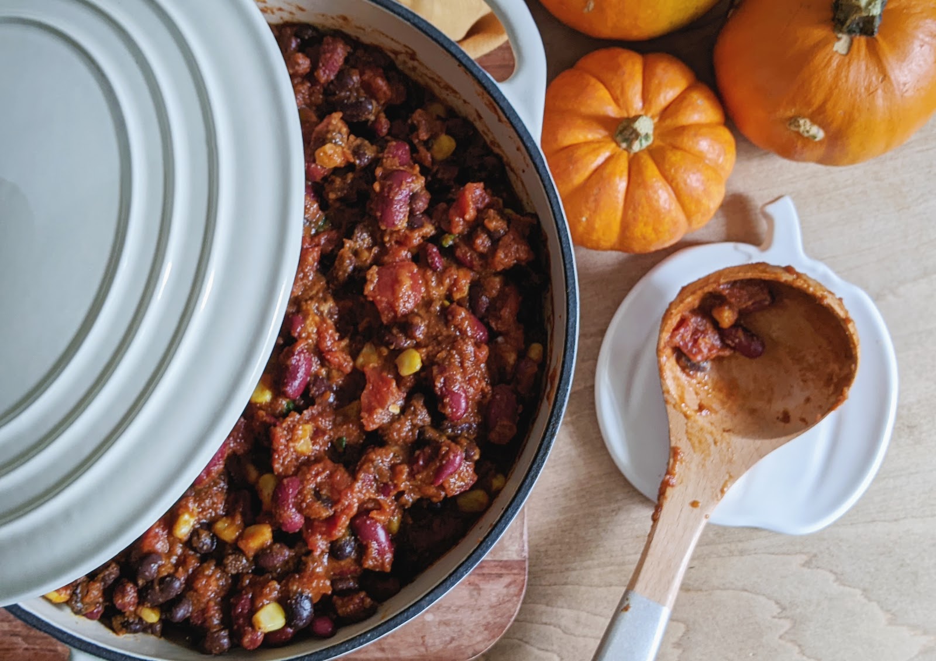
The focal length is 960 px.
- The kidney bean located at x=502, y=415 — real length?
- 2.2 cm
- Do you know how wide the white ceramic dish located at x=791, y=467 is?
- 13.1 cm
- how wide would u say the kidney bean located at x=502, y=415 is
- 1.0 cm
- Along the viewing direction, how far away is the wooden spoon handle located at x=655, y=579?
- 37.0 cm
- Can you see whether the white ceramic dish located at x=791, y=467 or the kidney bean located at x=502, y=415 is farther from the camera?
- the white ceramic dish
